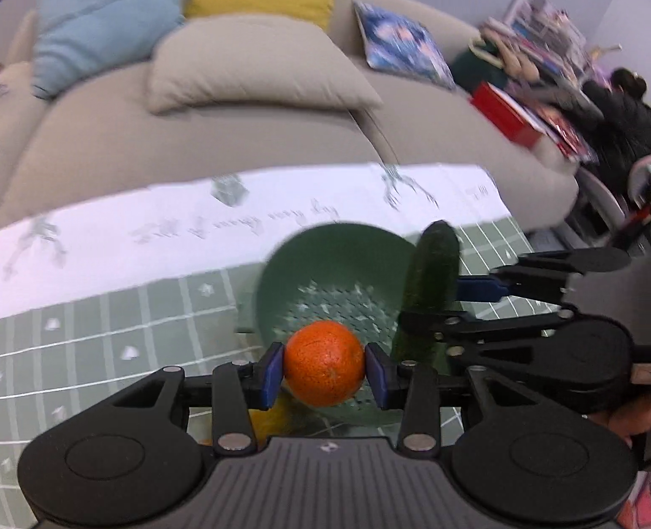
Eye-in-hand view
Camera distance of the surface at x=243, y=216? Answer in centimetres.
39.2 cm

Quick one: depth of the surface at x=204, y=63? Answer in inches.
18.1 in

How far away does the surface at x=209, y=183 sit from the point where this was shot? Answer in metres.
0.412 m

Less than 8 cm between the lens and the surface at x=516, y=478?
yep

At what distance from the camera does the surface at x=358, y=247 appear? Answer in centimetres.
33.3 cm

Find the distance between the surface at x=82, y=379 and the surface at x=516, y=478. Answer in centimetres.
34.1 cm

